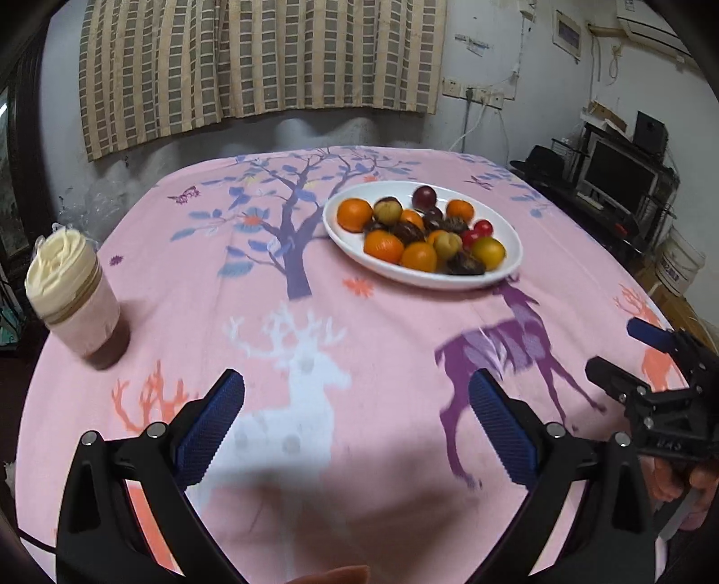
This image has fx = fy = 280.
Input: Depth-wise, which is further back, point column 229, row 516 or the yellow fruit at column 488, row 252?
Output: the yellow fruit at column 488, row 252
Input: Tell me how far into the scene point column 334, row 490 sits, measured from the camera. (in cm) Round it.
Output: 14 centimeters
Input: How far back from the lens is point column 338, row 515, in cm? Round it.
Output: 13 centimeters
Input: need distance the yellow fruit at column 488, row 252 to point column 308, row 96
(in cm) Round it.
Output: 88 centimeters
